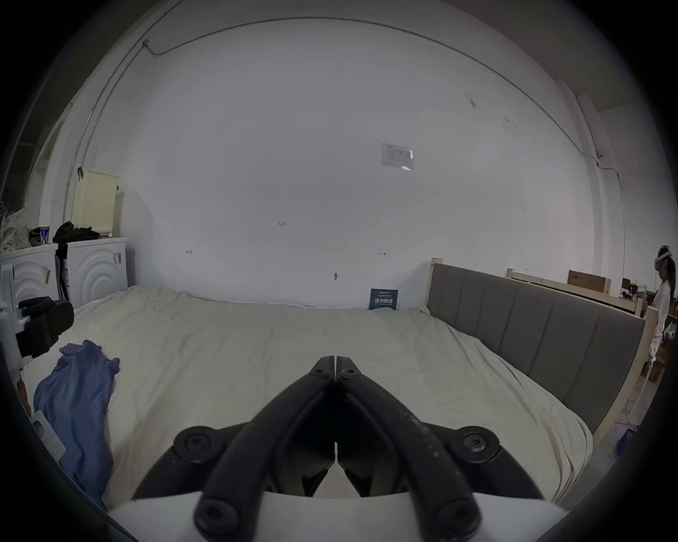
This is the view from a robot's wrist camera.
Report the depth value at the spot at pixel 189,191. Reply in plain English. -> From the viewpoint of this photo, the spot at pixel 189,191 is 41 inches away.
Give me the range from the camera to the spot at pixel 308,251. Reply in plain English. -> In camera coordinates, the spot at pixel 308,251 has a depth of 46 inches.
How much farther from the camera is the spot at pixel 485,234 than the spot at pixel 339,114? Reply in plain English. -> The depth gap between the spot at pixel 339,114 and the farther spot at pixel 485,234 is 8 inches.
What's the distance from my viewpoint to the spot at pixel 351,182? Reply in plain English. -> In camera coordinates, the spot at pixel 351,182 has a depth of 44 inches.
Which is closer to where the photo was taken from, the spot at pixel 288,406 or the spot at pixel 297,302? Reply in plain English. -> Of the spot at pixel 288,406 and the spot at pixel 297,302, nearest the camera position is the spot at pixel 288,406.
